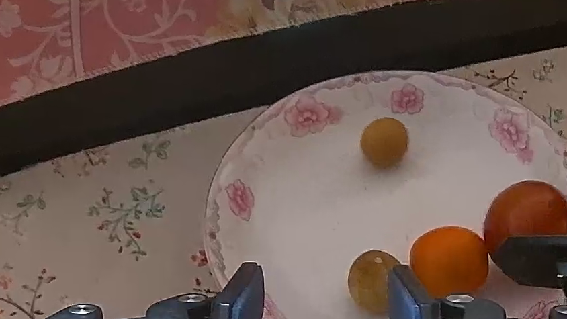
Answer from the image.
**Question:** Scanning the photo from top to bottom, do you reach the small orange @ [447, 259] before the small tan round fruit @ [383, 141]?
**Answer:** no

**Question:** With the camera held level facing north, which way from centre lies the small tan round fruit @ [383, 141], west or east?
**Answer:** east

